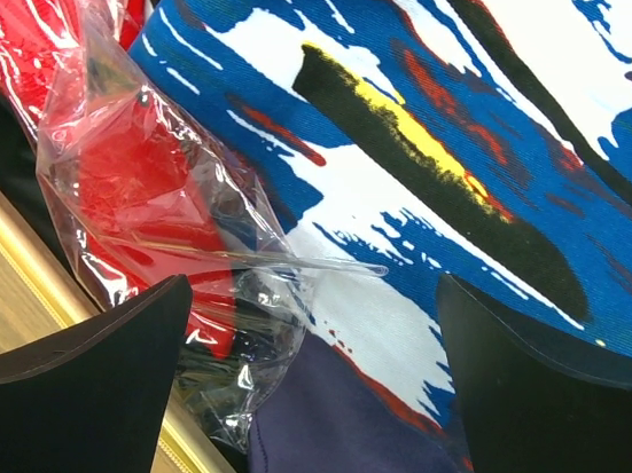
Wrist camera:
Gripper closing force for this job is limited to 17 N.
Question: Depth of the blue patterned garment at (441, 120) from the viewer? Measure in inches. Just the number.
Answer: 7.1

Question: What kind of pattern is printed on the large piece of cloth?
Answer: It has an abstract, brushstroke-like pattern in blue, white, black, red and yellow.

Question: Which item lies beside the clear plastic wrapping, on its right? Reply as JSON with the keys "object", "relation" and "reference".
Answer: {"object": "patterned fabric", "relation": "next to", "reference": "clear plastic wrapping"}

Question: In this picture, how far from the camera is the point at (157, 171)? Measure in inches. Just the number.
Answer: 7.3

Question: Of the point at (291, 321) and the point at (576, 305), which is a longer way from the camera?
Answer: point at (291, 321)

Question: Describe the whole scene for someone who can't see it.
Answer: Two dark gripper fingers reach in from the lower left and lower right over a boldly patterned cloth. Beside the cloth is something red in crinkled, shiny clear plastic, and a tan and gold-coloured edge runs along the lower left.

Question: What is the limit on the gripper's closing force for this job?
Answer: 17 N

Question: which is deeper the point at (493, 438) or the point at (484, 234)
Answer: point at (484, 234)

